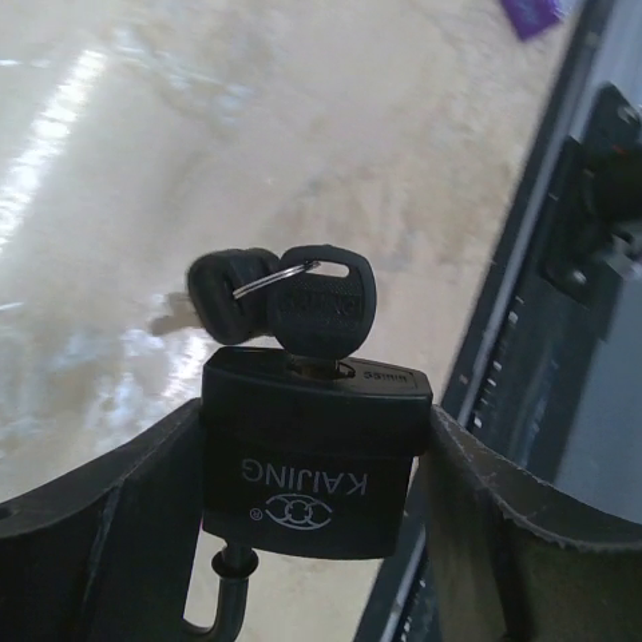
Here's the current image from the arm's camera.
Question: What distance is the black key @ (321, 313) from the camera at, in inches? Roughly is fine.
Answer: I'd estimate 5 inches.

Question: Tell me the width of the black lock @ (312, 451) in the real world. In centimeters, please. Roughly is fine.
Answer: Best guess: 5 centimeters.

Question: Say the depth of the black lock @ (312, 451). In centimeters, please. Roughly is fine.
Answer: I'd estimate 12 centimeters.

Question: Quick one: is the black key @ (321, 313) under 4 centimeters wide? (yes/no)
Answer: yes

